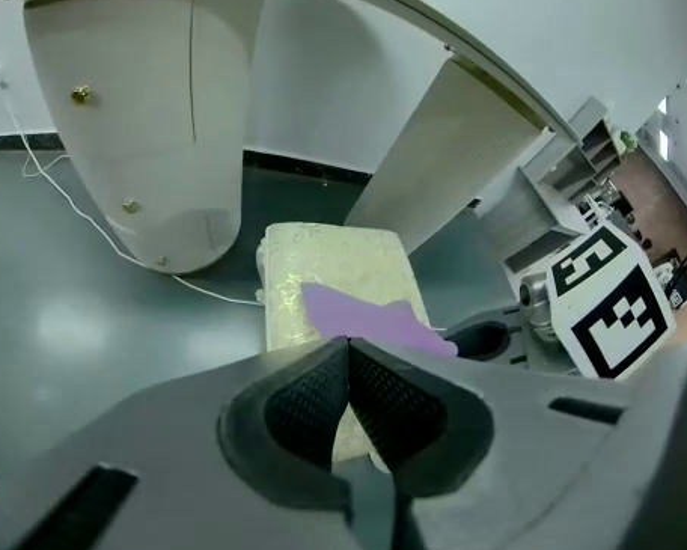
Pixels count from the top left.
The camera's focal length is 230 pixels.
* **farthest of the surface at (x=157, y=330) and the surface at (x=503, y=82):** The surface at (x=157, y=330)
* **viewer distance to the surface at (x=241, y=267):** 27.1 inches
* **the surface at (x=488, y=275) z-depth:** 46.8 inches
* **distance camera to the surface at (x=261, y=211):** 31.3 inches
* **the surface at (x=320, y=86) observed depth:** 22.8 inches
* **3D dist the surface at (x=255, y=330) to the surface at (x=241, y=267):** 8.0 inches
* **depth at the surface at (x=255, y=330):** 25.3 inches
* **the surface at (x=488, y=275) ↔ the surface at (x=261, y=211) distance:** 48.5 inches
